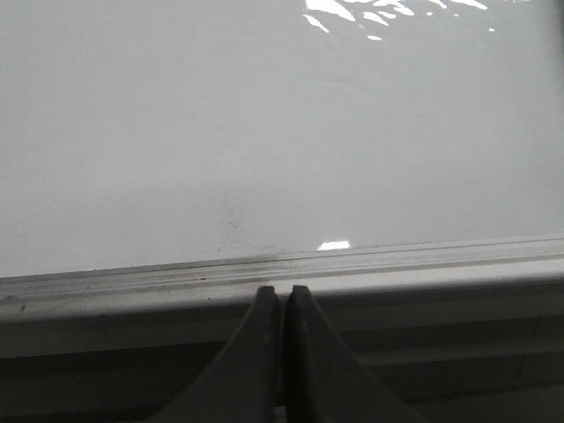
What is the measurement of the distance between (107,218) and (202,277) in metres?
0.05

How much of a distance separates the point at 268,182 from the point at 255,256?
0.03 meters

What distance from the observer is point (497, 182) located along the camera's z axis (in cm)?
19.4

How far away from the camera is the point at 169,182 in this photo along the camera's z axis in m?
0.20

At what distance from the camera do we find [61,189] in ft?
0.66

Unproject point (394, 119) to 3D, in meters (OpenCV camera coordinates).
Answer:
(0.051, -0.034, 0.198)

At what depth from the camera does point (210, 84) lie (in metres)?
0.20

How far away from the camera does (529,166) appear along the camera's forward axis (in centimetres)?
19.4

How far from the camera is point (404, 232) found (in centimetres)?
19.4

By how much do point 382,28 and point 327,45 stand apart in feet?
0.09

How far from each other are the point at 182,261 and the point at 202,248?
1.0 centimetres

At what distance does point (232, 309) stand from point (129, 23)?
0.14m

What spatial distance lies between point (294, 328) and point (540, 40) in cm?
18.4

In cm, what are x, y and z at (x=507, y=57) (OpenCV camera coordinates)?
(10.1, -6.1, 19.8)

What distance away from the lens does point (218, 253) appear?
196 millimetres

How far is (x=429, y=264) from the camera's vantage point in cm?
19.2

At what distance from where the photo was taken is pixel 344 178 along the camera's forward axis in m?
0.20

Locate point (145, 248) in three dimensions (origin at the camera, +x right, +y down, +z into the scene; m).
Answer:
(-0.062, 0.025, 0.197)
